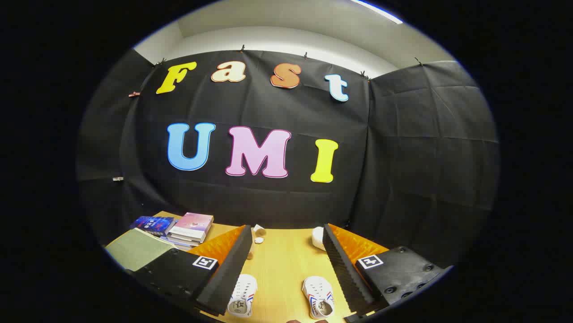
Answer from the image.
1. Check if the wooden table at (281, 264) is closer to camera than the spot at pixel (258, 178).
Yes
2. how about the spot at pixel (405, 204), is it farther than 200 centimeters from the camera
No
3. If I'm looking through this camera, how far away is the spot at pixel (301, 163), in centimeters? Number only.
88.9
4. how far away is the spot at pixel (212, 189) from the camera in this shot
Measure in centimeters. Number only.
77.5
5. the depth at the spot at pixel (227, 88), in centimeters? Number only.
75.7
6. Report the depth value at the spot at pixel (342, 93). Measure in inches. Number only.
38.2
